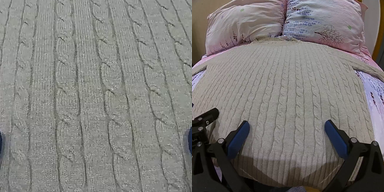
What is the distance between the camera and the sweater seen at 96,44?
Answer:
13.6 cm
Of the surface at 163,14 and the surface at 87,85, which is a longer way from the camera?
Answer:
the surface at 163,14
What's the distance from my viewpoint to the surface at 101,189?
Answer:
9.7 cm
Not the pixel distance, the real one: how far is the sweater seen at 96,44 from the surface at 58,69?
Answer:
2.9 cm
